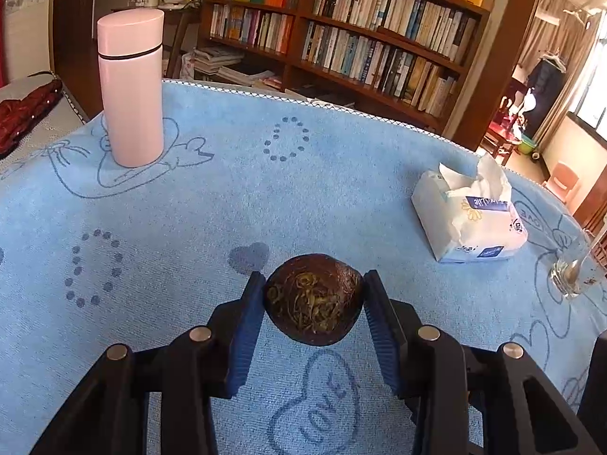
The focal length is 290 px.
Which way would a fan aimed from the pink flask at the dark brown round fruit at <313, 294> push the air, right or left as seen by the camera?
right
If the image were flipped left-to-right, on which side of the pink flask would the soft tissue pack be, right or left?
left
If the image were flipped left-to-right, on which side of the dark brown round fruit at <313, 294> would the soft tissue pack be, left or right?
left
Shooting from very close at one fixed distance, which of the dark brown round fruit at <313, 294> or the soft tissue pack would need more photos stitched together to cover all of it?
the soft tissue pack
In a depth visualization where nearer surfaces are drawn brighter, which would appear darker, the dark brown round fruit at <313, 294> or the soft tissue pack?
the soft tissue pack
